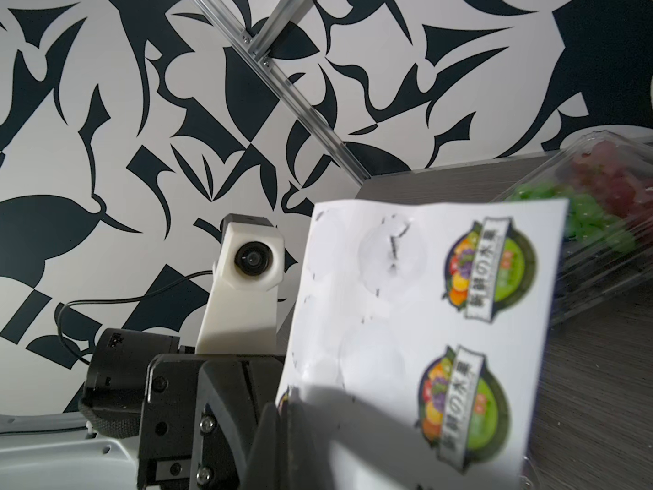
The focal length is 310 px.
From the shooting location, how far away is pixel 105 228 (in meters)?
0.560

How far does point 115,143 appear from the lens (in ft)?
1.822

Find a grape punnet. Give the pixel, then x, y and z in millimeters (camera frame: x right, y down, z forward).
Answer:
(645, 210), at (278, -29, 313)

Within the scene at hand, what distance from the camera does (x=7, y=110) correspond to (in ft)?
1.508

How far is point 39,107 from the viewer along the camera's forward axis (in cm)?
48.4

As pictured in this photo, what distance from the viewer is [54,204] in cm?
50.9

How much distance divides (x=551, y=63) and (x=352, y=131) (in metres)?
0.398

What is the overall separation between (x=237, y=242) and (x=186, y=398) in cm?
8.1

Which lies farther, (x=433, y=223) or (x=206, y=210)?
(x=206, y=210)

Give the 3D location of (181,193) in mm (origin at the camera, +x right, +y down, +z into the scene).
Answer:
(-321, -106, 635)

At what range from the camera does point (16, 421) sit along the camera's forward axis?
23.7 cm

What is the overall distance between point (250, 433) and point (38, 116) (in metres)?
0.674

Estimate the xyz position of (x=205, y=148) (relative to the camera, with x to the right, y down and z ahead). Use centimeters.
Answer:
(-27.4, -20.1, 65.4)

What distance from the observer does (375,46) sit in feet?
1.758

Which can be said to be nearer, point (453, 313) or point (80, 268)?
point (453, 313)

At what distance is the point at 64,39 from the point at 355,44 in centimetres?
52.8

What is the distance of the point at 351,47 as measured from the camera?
21.98 inches
